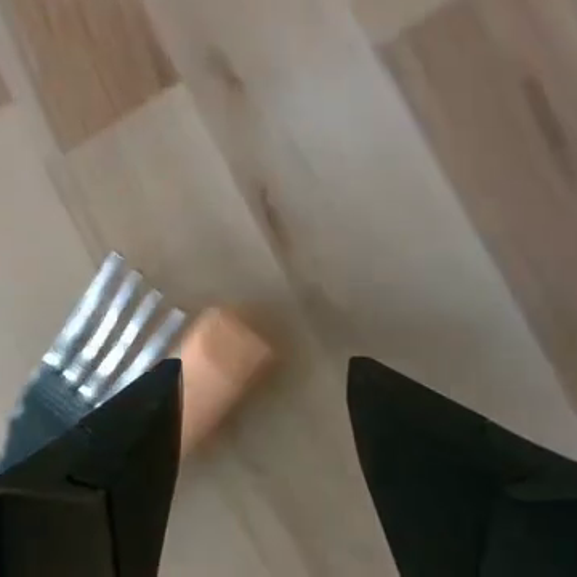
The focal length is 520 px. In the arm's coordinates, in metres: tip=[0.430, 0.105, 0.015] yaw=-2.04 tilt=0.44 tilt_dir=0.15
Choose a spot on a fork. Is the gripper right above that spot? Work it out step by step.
Fork: pixel (92, 347)
Where the gripper would land: (286, 369)
Offset right in the image ≈ -0.053 m
Offset up in the image ≈ 0.005 m
Image right, in the arm's axes = (cos(yaw), sin(yaw)) = (cos(-2.04), sin(-2.04)) = (-0.452, -0.892)
Image up, in the arm's axes = (-sin(yaw), cos(yaw)) = (0.892, -0.452)
Move = offset right × image right + offset up × image up = -0.053 × (-0.452, -0.892) + 0.005 × (0.892, -0.452) = (0.028, 0.045) m
Target = tip + move = (0.430, 0.105) + (0.028, 0.045) = (0.458, 0.150) m
Length of the move = √(0.028² + 0.045²) = 0.053 m
Lined up (within 0.02 m)? 0.053 ≥ 0.02, so no
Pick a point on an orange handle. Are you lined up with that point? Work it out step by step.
Orange handle: pixel (223, 356)
Where the gripper would land: (286, 369)
Offset right in the image ≈ -0.012 m
Offset up in the image ≈ 0.004 m
Image right, in the arm's axes = (cos(yaw), sin(yaw)) = (cos(-2.04), sin(-2.04)) = (-0.452, -0.892)
Image up, in the arm's axes = (-sin(yaw), cos(yaw)) = (0.892, -0.452)
Move = offset right × image right + offset up × image up = -0.012 × (-0.452, -0.892) + 0.004 × (0.892, -0.452) = (0.009, 0.009) m
Target = tip + move = (0.430, 0.105) + (0.009, 0.009) = (0.439, 0.114) m
Length of the move = √(0.009² + 0.009²) = 0.013 m
Lined up (within 0.02 m)? 0.013 < 0.02, so yes
